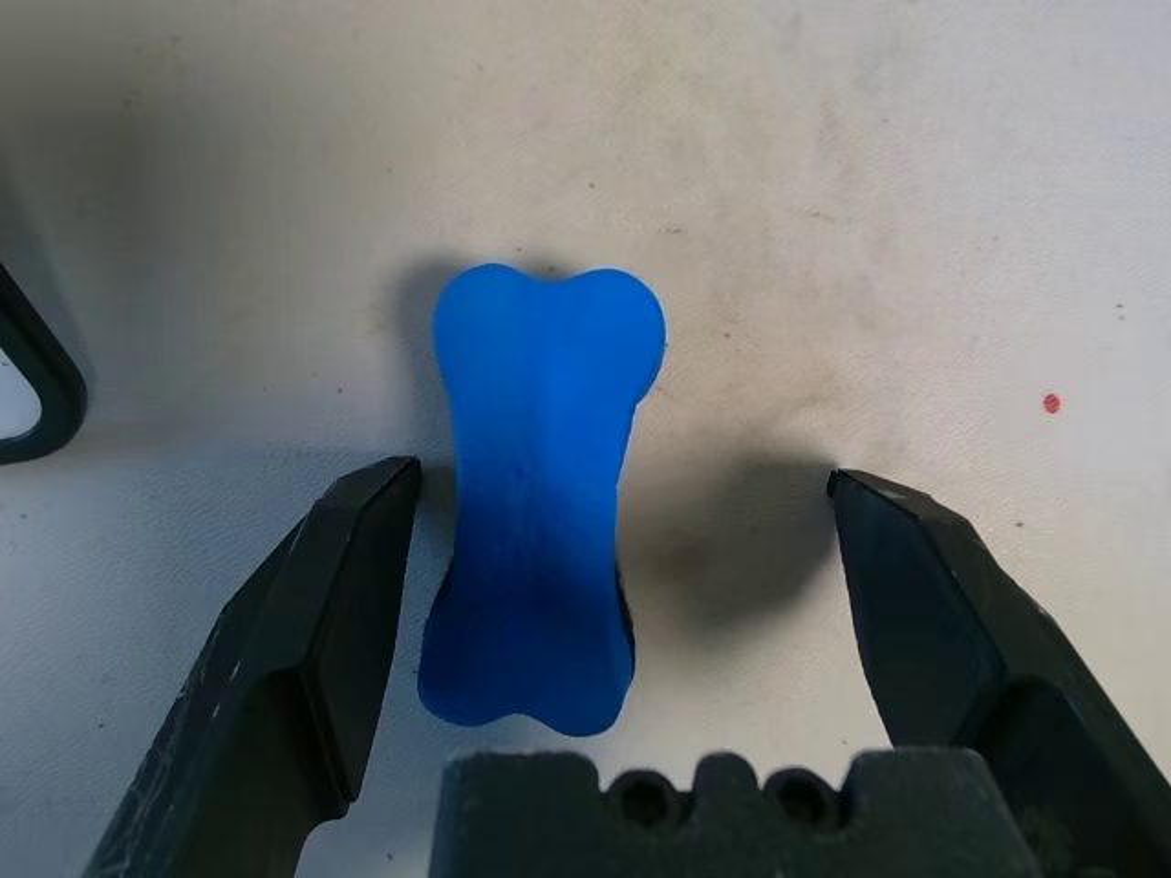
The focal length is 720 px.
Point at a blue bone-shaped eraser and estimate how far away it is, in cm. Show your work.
Location: (537, 492)
Edge pixels: (511, 713), (554, 278)
Size in pixels = √((554 - 511)² + (713 - 278)²) = 437 px
True size ≈ 7.4 cm
Depth = focal length × true size / size in pixels = 720 × 7.4 / 437 = 12.2 cm
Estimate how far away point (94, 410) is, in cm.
13.1
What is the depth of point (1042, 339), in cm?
13.3
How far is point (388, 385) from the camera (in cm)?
13.2
